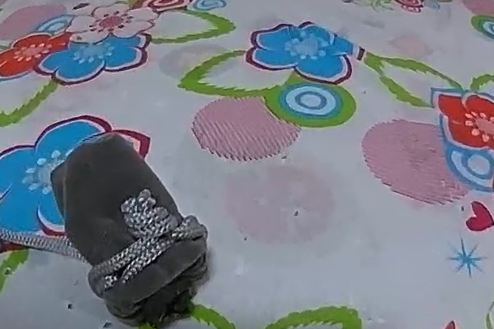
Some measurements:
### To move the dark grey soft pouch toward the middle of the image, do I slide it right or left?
Right

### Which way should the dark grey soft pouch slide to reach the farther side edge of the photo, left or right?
Right

